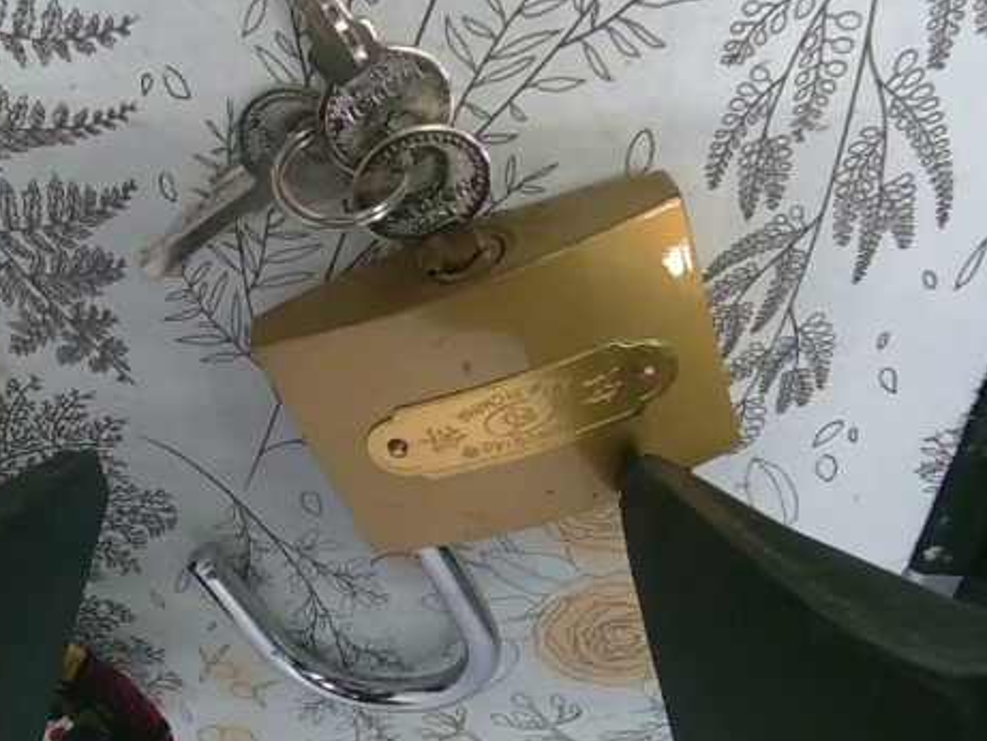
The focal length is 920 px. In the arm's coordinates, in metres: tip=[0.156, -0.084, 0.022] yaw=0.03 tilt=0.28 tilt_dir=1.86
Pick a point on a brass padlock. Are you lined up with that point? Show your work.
Brass padlock: at (499, 358)
Where the gripper would land: (361, 461)
Gap right in the image ≈ 0.021 m
Gap up in the image ≈ 0.021 m
Image right, in the arm's axes = (cos(yaw), sin(yaw)) = (cos(0.03), sin(0.03)) = (1.000, 0.030)
Image up, in the arm's axes = (-sin(yaw), cos(yaw)) = (-0.030, 1.000)
Move = gap right × image right + gap up × image up = 0.021 × (1.000, 0.030) + 0.021 × (-0.030, 1.000) = (0.020, 0.022) m
New position = tip + move = (0.156, -0.084) + (0.020, 0.022) = (0.176, -0.062) m
Length of the move = √(0.020² + 0.022²) = 0.030 m
Lined up (within 0.02 m)? 0.030 ≥ 0.02, so no
